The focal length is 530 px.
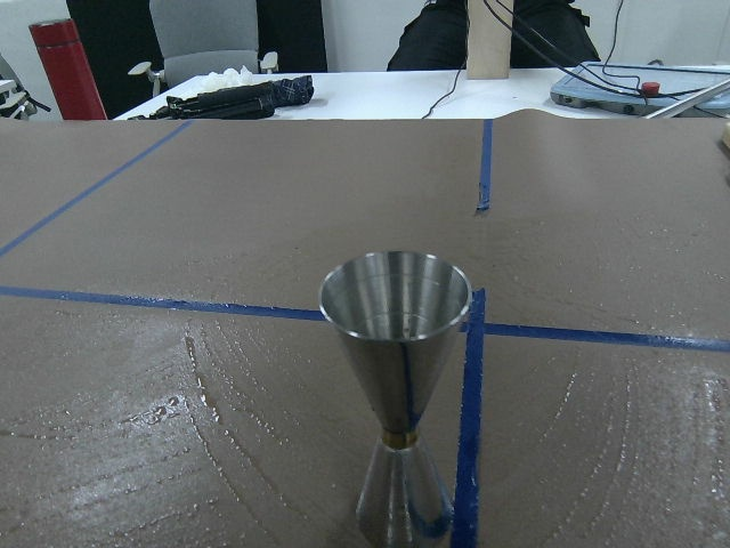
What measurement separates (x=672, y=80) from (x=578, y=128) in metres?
0.530

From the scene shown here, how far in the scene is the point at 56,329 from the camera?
0.359 meters

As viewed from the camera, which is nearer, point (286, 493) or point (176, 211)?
point (286, 493)

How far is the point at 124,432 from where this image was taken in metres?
0.279

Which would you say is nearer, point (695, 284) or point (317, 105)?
point (695, 284)

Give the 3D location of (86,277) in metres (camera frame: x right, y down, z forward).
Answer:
(-0.218, 0.001, 0.413)

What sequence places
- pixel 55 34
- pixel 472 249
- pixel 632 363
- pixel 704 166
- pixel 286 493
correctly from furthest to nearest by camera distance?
pixel 55 34, pixel 704 166, pixel 472 249, pixel 632 363, pixel 286 493

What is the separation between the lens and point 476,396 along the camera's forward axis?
28.2 centimetres

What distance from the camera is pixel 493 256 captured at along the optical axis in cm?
39.5

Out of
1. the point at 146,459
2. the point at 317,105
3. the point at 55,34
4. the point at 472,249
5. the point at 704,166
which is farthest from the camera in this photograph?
the point at 317,105

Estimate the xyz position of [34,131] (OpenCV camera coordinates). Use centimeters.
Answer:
(-47.3, -20.7, 75.5)

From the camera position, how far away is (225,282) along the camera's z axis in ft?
1.287

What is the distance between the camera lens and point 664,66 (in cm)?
105.9

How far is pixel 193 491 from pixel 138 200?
36.3 centimetres

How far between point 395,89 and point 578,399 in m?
1.021

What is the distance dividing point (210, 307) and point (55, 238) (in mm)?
207

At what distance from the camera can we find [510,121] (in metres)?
0.633

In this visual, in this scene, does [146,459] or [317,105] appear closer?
[146,459]

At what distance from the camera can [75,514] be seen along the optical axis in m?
0.240

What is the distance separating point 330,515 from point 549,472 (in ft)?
0.330

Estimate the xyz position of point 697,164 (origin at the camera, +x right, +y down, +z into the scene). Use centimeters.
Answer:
(31.4, -10.6, 50.0)

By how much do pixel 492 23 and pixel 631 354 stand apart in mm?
1017

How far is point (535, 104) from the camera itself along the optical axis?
1.014m
